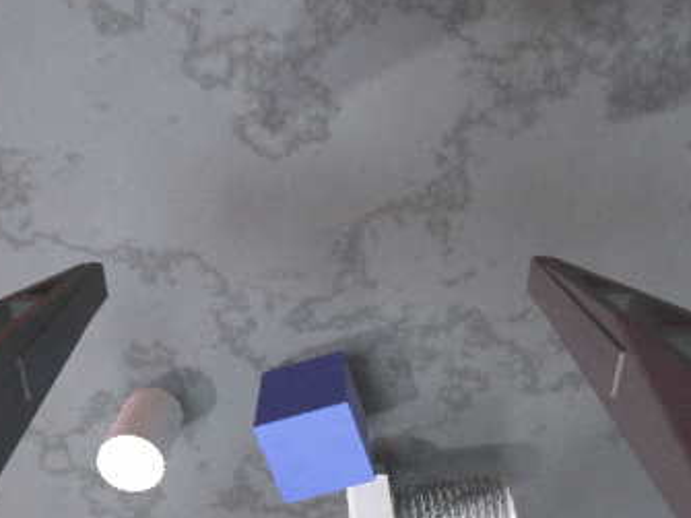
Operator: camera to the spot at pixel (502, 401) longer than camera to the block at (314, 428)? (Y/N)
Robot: Y
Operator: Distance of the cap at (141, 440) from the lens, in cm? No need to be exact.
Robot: Depth: 17cm.
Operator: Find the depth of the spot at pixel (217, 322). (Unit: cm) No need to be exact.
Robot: It's 19cm away.
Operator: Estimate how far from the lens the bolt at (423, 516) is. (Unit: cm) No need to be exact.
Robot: Its depth is about 19cm.
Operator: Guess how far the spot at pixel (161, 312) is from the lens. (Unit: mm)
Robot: Its depth is about 185mm.
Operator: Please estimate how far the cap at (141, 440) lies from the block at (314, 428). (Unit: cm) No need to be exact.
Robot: 6cm
